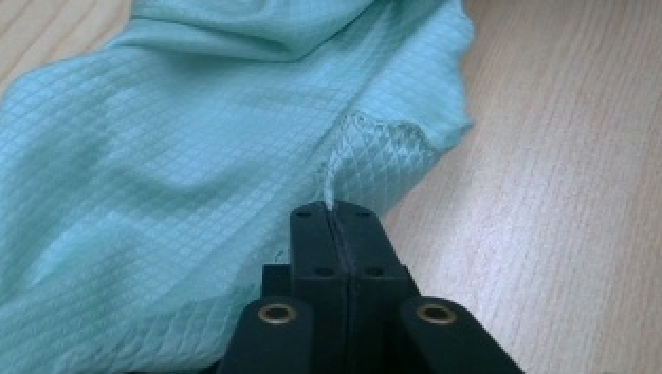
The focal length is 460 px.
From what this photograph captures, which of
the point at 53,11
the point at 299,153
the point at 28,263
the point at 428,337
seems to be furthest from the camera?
the point at 53,11

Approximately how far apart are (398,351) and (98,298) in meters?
0.062

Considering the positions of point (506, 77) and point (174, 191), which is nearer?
point (174, 191)

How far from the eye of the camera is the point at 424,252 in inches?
5.21

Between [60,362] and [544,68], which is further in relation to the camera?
[544,68]

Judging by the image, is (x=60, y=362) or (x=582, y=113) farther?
(x=582, y=113)

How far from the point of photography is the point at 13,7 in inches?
5.74

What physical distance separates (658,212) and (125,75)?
0.155 m

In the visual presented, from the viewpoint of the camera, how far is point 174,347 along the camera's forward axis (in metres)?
0.087

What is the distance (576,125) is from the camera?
15.5 centimetres

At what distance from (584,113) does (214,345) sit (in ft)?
0.449

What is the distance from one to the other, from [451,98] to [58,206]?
9.5 cm

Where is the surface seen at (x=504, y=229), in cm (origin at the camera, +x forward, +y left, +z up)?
(13.8, -5.0, -1.3)

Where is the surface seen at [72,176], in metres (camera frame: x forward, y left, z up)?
(0.095, 0.056, 0.002)

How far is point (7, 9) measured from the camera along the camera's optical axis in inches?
5.72

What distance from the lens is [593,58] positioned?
0.548ft

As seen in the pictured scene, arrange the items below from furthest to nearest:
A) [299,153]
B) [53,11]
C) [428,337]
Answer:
[53,11] → [299,153] → [428,337]

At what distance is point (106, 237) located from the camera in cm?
9.7

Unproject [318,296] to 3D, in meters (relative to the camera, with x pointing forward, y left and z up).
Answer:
(0.077, 0.002, -0.019)

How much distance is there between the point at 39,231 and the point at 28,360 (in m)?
0.026

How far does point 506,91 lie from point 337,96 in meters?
0.062

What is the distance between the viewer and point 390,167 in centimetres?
11.1

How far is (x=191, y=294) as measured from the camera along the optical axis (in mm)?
95
